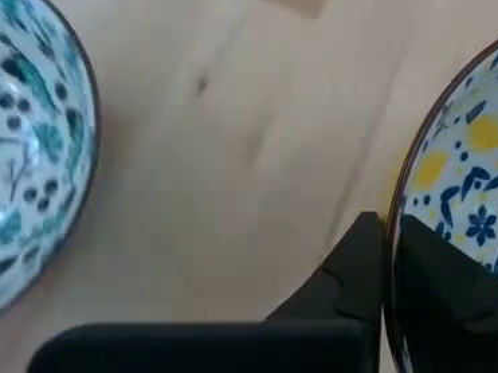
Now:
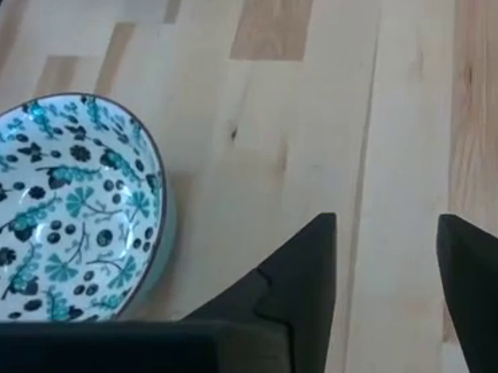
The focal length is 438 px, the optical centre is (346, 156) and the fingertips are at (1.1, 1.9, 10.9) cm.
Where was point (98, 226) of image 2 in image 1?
out of view
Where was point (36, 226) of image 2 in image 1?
out of view
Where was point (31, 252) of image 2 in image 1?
out of view
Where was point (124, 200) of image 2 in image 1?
[25, 128]
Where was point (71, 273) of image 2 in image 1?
out of view
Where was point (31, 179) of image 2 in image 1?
out of view
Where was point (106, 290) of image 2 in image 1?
out of view
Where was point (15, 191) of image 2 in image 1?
out of view
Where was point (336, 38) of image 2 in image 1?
[366, 3]
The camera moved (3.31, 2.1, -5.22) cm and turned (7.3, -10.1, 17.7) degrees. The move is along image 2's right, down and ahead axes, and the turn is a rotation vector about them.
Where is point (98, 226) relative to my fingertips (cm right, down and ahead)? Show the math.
In image 1: out of view, so can't triangulate
Depth ≈ 23.3 cm
Right of the camera = (x - centre x) × depth / focal length = (98 - 346) × 23.3 / 438 = -13.2 cm
Down from the camera = (y - centre y) × depth / focal length = (226 - 156) × 23.3 / 438 = 3.7 cm
From the fingertips = (right, down, depth) - fingertips = (-13.2, 3.7, 23.3) - (1.1, 1.9, 10.9) = (-14.3, 1.8, 12.4) cm
If I closed now, would that point be between the fingertips? no
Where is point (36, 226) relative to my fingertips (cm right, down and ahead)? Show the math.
In image 1: out of view, so can't triangulate
Depth ≈ 22.8 cm
Right of the camera ≈ -16.3 cm
Down from the camera ≈ 3.7 cm
From the fingertips = (right, down, depth) - fingertips = (-16.3, 3.7, 22.8) - (1.1, 1.9, 10.9) = (-17.4, 1.8, 11.9) cm
If I closed now, would that point be between the fingertips? no
